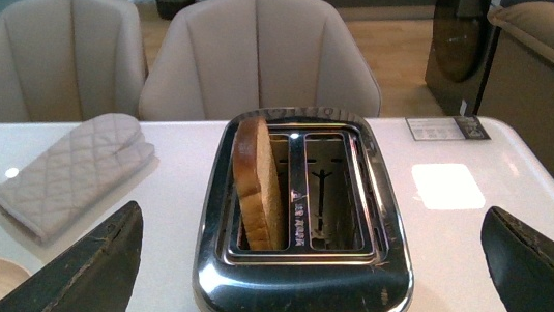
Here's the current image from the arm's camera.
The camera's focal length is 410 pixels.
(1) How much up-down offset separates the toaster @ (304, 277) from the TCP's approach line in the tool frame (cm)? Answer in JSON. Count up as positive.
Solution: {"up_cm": -14.8}
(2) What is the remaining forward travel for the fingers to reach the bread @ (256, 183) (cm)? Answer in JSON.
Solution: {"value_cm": 16.7}
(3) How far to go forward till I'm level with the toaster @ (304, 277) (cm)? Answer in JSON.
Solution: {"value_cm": 10.6}
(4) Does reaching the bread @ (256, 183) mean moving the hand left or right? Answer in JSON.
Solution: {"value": "left"}
